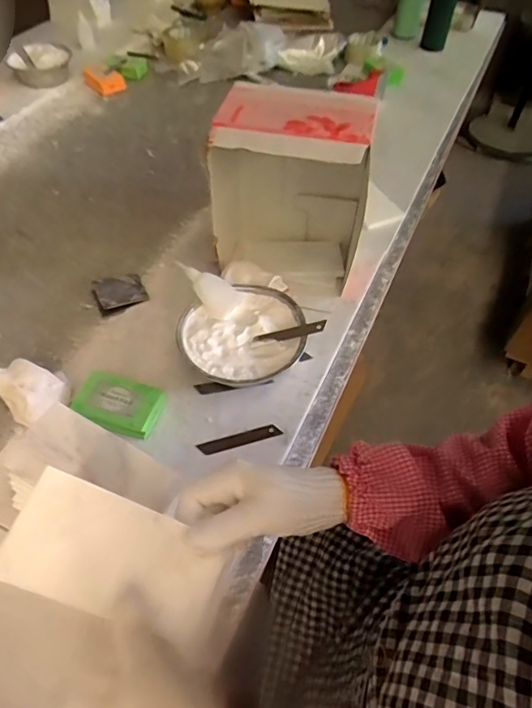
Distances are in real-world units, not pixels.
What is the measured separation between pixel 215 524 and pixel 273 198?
541 millimetres

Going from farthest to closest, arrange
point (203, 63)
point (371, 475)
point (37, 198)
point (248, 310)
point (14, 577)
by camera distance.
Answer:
point (203, 63) → point (37, 198) → point (248, 310) → point (371, 475) → point (14, 577)

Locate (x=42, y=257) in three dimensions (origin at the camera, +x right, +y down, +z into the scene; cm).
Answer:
(-37.1, -16.1, 80.1)

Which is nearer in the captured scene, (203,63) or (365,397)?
(203,63)

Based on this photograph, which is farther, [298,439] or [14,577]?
[298,439]

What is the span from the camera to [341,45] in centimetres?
132.5

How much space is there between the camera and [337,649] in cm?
49.3

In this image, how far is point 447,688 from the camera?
0.796 feet

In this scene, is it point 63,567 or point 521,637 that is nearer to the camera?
point 521,637

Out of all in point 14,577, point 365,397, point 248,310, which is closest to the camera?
point 14,577

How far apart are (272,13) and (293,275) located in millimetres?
1318

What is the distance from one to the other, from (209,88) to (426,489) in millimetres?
1182

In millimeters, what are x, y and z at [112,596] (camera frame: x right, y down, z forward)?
(-105, 165, 328)

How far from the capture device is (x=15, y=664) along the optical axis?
0.43 metres

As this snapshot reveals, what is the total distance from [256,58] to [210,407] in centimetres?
106.5

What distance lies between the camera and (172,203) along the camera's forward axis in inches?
35.03

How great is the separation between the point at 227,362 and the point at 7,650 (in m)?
0.36

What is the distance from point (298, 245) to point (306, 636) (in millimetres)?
553

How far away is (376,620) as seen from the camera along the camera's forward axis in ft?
1.49

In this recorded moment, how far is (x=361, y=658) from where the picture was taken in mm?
434

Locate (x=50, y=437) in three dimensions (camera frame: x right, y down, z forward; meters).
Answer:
(-0.202, 0.079, 0.453)

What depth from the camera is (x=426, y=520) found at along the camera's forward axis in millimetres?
387

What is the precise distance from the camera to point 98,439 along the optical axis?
0.46 metres
